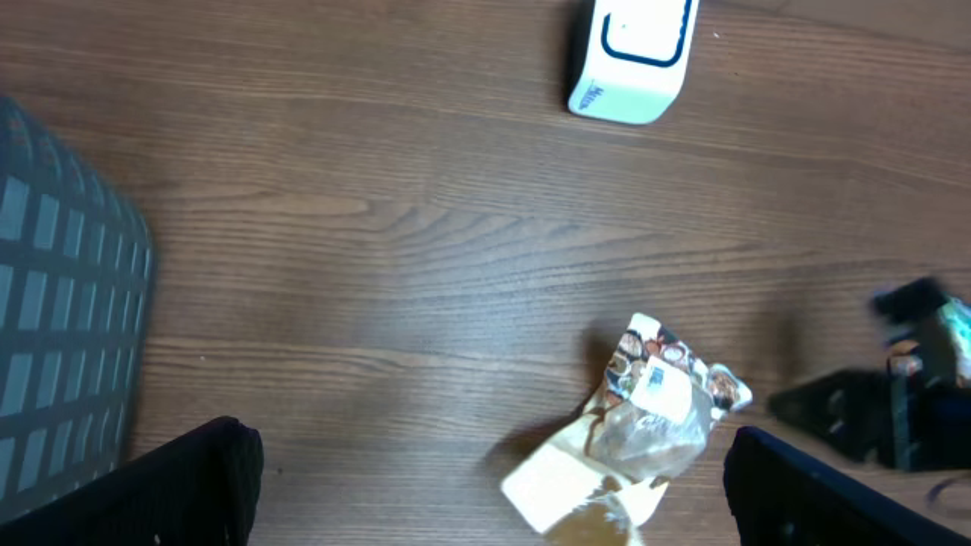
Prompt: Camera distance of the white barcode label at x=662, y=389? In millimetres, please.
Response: 385 mm

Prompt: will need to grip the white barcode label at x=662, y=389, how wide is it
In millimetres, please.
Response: 43 mm

